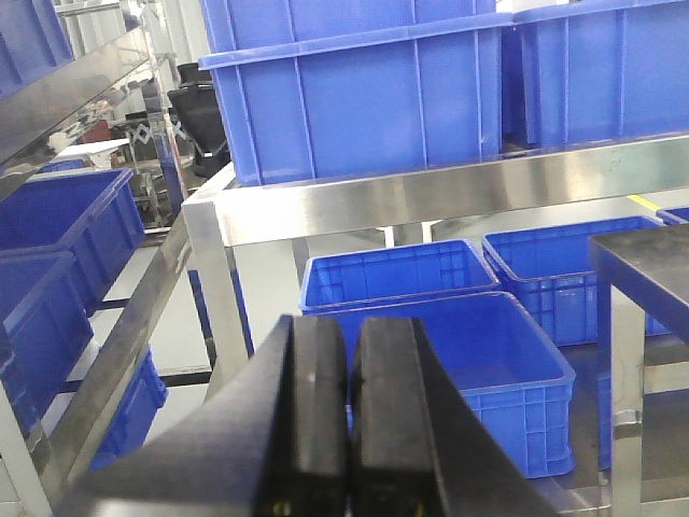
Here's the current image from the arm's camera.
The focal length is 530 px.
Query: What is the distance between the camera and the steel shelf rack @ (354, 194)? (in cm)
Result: I'd say 59.6 centimeters.
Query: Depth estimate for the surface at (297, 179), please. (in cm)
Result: The surface at (297, 179) sits about 65.4 centimeters away.
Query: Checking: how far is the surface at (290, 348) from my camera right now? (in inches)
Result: Roughly 4.0 inches from the viewpoint.
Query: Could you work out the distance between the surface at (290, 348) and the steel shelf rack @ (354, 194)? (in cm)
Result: It's about 50.0 centimeters.
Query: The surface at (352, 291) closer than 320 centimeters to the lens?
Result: yes
